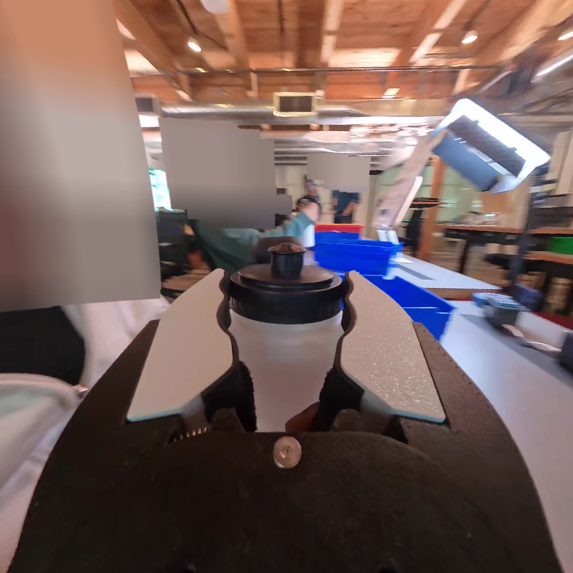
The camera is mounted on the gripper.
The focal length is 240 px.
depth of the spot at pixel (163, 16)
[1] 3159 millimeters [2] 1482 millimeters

[1] 3159 millimeters

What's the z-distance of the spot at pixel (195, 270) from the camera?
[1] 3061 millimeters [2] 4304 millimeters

[2] 4304 millimeters

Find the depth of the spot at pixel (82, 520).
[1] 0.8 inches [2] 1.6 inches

[2] 1.6 inches

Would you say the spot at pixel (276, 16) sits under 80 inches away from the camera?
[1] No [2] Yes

[1] No

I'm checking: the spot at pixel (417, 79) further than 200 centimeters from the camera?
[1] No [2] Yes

[2] Yes

